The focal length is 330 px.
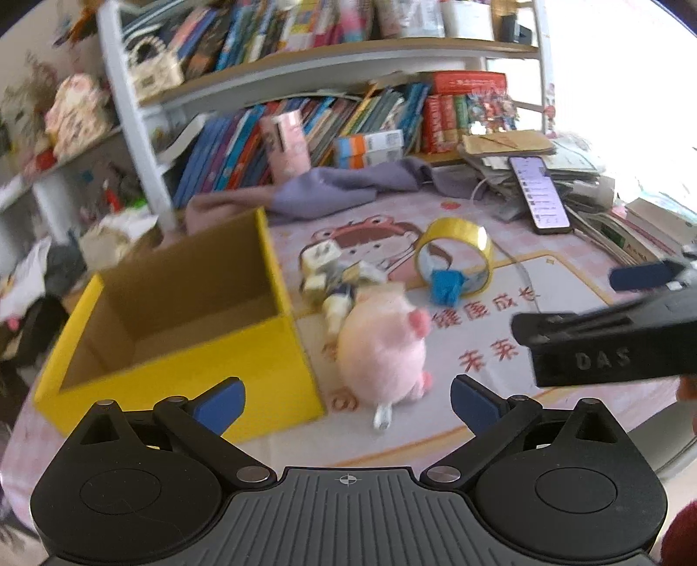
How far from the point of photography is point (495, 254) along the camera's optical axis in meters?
0.420

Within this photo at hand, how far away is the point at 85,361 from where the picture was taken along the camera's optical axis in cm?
25.9

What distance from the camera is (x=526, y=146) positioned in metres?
0.504

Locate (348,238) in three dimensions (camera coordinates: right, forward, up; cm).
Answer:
(-0.2, 51.4, 10.0)

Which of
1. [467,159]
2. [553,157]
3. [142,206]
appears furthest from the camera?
[142,206]

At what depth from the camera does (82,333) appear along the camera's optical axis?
0.268 meters

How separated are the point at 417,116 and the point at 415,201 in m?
0.258

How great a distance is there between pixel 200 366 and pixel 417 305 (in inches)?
9.62

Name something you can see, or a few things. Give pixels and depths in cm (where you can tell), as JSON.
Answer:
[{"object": "yellow box", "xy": [183, 348]}, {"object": "pink plush pig", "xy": [384, 344], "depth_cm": 23.0}]

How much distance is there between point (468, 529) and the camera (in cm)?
4.3

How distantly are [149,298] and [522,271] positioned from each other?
0.490 m

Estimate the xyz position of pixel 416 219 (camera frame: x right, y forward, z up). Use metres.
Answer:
(0.113, 0.536, 0.140)

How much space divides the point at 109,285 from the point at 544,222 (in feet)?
2.109

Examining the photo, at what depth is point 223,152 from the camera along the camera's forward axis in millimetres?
650

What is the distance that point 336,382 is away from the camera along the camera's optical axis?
297 mm

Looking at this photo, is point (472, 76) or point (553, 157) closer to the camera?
point (553, 157)

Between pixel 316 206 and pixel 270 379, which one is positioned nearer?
pixel 270 379

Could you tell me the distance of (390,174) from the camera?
0.614m
